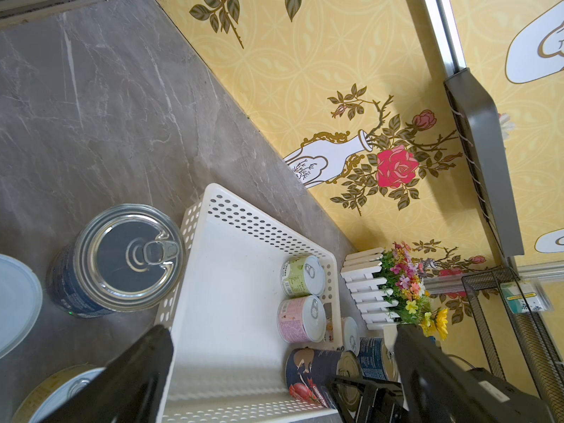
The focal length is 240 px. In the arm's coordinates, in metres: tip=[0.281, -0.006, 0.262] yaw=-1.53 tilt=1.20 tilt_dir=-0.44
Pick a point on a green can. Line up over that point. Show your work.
Green can: at (300, 276)
Going straight down, the gripper lands at: (89, 342)
Offset right in the image ≈ 0.302 m
Offset up in the image ≈ 0.107 m
Image right, in the arm's axes = (cos(yaw), sin(yaw)) = (cos(-1.53), sin(-1.53)) = (0.041, -0.999)
Image up, in the arm's axes = (-sin(yaw), cos(yaw)) = (0.999, 0.041)
Move = offset right * image right + offset up * image up = 0.302 * (0.041, -0.999) + 0.107 * (0.999, 0.041) = (0.119, -0.297) m
New position = tip + move = (0.281, -0.006) + (0.119, -0.297) = (0.400, -0.303) m
Length of the move = sqrt(0.119^2 + (-0.297)^2) = 0.320 m
Lined up before the move (within 0.02 m)? 0.320 >= 0.02, so no
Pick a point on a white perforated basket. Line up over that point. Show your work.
White perforated basket: at (243, 205)
Going straight down, the gripper lands at: (89, 342)
Offset right in the image ≈ 0.135 m
Offset up in the image ≈ 0.183 m
Image right, in the arm's axes = (cos(yaw), sin(yaw)) = (cos(-1.53), sin(-1.53)) = (0.041, -0.999)
Image up, in the arm's axes = (-sin(yaw), cos(yaw)) = (0.999, 0.041)
Move = offset right * image right + offset up * image up = 0.135 * (0.041, -0.999) + 0.183 * (0.999, 0.041) = (0.188, -0.127) m
New position = tip + move = (0.281, -0.006) + (0.188, -0.127) = (0.469, -0.133) m
Length of the move = sqrt(0.188^2 + (-0.127)^2) = 0.227 m
Lined up before the move (within 0.02 m)? 0.227 >= 0.02, so no
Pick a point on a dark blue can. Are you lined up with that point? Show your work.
Dark blue can: at (116, 259)
Going straight down, the gripper lands at: (89, 342)
Offset right in the image ≈ -0.027 m, ignoring height (the point only appears right of the landing spot because of the viewpoint)
Offset up in the image ≈ 0.054 m
Image right, in the arm's axes = (cos(yaw), sin(yaw)) = (cos(-1.53), sin(-1.53)) = (0.041, -0.999)
Image up, in the arm's axes = (-sin(yaw), cos(yaw)) = (0.999, 0.041)
Move = offset right * image right + offset up * image up = -0.027 * (0.041, -0.999) + 0.054 * (0.999, 0.041) = (0.053, 0.029) m
New position = tip + move = (0.281, -0.006) + (0.053, 0.029) = (0.334, 0.023) m
Length of the move = sqrt(0.053^2 + 0.029^2) = 0.060 m
Lined up (within 0.02 m)? 0.060 >= 0.02, so no
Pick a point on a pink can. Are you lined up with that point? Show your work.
Pink can: at (300, 318)
Going straight down, the gripper lands at: (89, 342)
Offset right in the image ≈ 0.296 m
Offset up in the image ≈ 0.035 m
Image right, in the arm's axes = (cos(yaw), sin(yaw)) = (cos(-1.53), sin(-1.53)) = (0.041, -0.999)
Image up, in the arm's axes = (-sin(yaw), cos(yaw)) = (0.999, 0.041)
Move = offset right * image right + offset up * image up = 0.296 * (0.041, -0.999) + 0.035 * (0.999, 0.041) = (0.047, -0.294) m
New position = tip + move = (0.281, -0.006) + (0.047, -0.294) = (0.328, -0.300) m
Length of the move = sqrt(0.047^2 + (-0.294)^2) = 0.298 m
Lined up (within 0.02 m)? 0.298 >= 0.02, so no
